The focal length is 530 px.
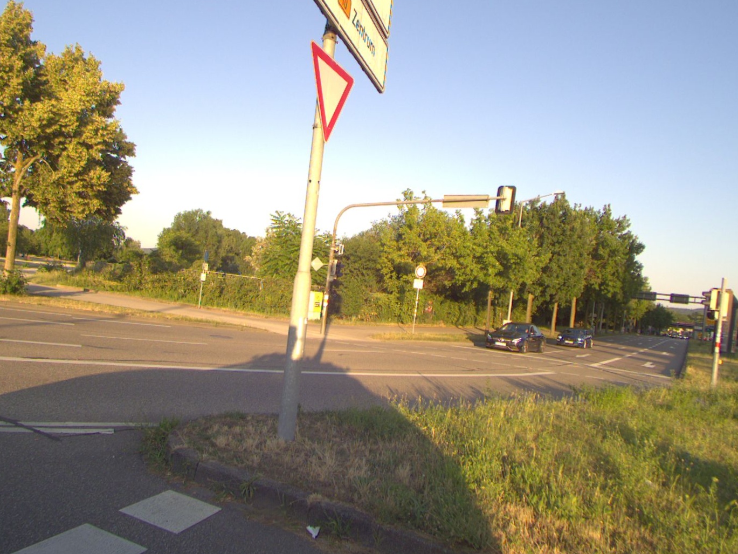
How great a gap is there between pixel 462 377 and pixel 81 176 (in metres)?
14.7

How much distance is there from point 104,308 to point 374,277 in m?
19.7

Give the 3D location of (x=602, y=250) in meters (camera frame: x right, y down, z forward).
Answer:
(23.14, -2.46, 55.77)

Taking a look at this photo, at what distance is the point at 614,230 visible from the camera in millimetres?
59161

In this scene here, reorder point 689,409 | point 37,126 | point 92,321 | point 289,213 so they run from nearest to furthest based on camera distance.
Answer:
point 689,409 → point 92,321 → point 37,126 → point 289,213

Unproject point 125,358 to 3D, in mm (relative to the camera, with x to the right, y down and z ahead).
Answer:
(-4488, 1436, 9366)

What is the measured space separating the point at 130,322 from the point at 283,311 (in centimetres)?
1296

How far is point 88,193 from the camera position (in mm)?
21872

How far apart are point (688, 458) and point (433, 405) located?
137 inches

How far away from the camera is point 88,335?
12.1m

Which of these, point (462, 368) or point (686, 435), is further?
point (462, 368)

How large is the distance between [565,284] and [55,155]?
42.7 m

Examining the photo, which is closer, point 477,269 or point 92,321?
point 92,321

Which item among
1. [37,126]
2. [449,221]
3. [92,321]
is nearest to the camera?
[92,321]

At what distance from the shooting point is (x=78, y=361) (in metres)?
8.32

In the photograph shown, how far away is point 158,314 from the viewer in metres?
20.1

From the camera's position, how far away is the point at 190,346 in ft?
41.0

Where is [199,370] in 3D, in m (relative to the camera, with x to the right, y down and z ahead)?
(-2.99, 1.58, 9.05)

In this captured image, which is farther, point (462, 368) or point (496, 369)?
point (496, 369)

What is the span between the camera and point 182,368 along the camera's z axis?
9.02m

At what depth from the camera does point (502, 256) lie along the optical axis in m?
33.9

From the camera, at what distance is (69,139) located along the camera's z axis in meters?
17.9

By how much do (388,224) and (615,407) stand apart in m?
29.9
